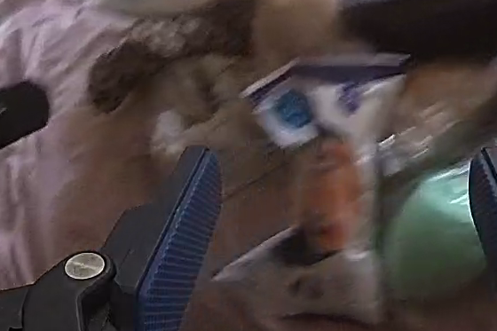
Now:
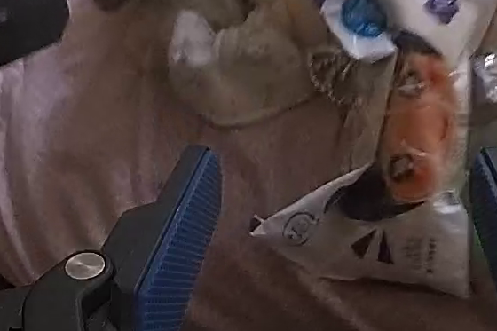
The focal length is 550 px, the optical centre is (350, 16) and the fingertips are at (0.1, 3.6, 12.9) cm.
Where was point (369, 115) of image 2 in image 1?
[297, 187]
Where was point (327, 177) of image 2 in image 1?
[270, 233]
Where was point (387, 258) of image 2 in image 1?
[315, 296]
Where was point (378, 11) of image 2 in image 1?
[305, 106]
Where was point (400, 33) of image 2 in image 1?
[319, 124]
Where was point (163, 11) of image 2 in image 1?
[147, 112]
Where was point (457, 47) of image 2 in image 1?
[359, 133]
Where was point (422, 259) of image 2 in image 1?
[342, 295]
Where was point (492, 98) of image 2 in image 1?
[393, 169]
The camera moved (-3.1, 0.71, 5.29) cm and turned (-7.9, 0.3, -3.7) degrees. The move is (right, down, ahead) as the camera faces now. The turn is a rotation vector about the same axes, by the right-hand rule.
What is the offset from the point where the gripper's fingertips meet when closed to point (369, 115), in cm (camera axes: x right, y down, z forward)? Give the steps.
Match in image 1: (297, 187)
Lens distortion: small
Without the rotation = (297, 187) rotated by (7.9, -0.3, 3.7) degrees = (288, 103)
Disparity in x = 288 − 369 = -81 px
Pixels from centre = 288 − 350 = -62 px
Depth = (focal length × move right − pixels from centre × move ahead) / disparity = (550 × (-3.1) − (-62) × 5.29) / (-81) = (-1705 − (-327.98)) / (-81) = -1377.02 / (-81) = 17.0 cm
Right of the camera = (x − centre x) × depth / focal length = (369 − 350) × 17.0 / 550 = 0.6 cm
Down from the camera = (y − centre y) × depth / focal length = (115 − 16) × 17.0 / 550 = 3.1 cm
Offset = (right, down, depth) − fingertips = (0.6, 3.1, 17.0) − (0.1, 3.6, 12.9) = (0.5, -0.5, 4.1) cm
Between the fingers? no
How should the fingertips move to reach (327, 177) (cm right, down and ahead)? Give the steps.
Match in image 1: (270, 233)
Lens distortion: too large to triangulate
Depth ≈ 18.1 cm
Right of the camera ≈ -0.8 cm
Down from the camera ≈ 5.5 cm
Offset = (right, down, depth) − fingertips = (-0.8, 5.5, 18.1) − (0.1, 3.6, 12.9) = (-0.9, 1.9, 5.2) cm
Between the fingers? no
